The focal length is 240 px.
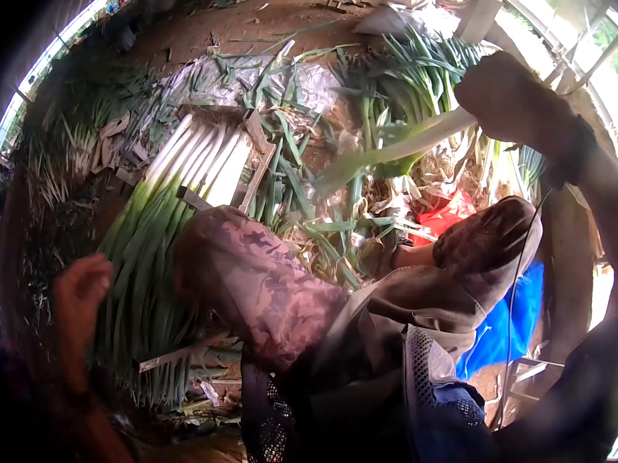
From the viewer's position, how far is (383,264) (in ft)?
2.466

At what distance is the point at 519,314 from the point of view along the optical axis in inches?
23.55

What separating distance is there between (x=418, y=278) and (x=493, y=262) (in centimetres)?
17.2

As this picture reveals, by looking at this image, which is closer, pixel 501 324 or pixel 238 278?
pixel 238 278

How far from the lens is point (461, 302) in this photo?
14.83 inches

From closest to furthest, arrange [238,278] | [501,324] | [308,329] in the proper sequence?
1. [238,278]
2. [308,329]
3. [501,324]

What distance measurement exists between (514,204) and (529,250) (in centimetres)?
9.4

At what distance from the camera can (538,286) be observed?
60.4cm

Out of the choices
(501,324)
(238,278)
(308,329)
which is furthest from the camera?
(501,324)

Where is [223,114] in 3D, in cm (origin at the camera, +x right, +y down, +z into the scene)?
(-25.2, -33.3, 58.9)

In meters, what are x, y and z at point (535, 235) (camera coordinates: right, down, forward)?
(0.424, 0.006, 0.294)

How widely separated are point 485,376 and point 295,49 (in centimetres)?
195.2

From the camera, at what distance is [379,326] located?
0.398 meters

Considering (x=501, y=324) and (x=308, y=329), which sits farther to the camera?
(x=501, y=324)

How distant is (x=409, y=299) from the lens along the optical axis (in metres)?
0.461

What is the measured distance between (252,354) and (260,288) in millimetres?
133

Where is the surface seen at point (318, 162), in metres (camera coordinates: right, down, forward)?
(0.035, -0.264, 0.889)

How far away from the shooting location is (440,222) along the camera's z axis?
0.731m

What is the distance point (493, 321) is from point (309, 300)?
26.84 inches

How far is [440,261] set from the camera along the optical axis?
52.3cm

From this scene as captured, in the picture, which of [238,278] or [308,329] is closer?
[238,278]

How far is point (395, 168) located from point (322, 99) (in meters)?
0.662

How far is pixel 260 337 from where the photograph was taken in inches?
14.50
